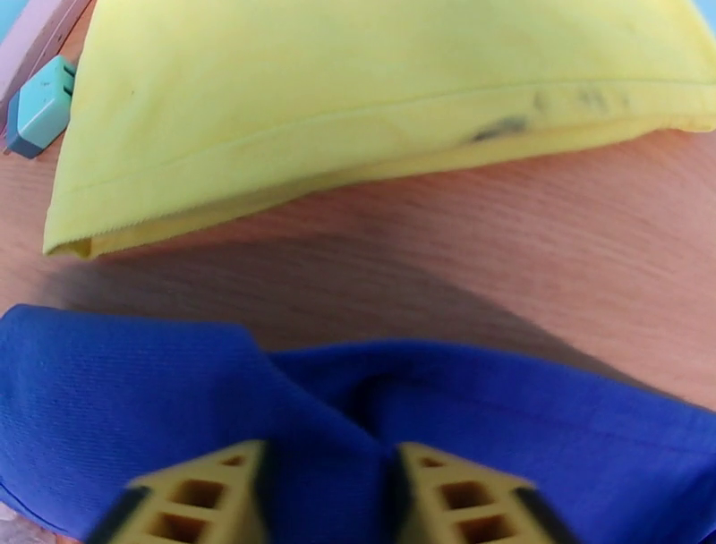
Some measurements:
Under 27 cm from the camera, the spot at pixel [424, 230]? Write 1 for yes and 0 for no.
1
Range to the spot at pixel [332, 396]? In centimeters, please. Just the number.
10.9
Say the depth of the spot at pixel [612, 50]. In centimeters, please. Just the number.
9.0
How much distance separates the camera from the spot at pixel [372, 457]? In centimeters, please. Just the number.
8.7
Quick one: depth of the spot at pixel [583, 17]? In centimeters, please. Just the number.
9.2
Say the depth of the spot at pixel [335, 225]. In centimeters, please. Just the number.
12.8
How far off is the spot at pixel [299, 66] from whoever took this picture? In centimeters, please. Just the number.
10.9
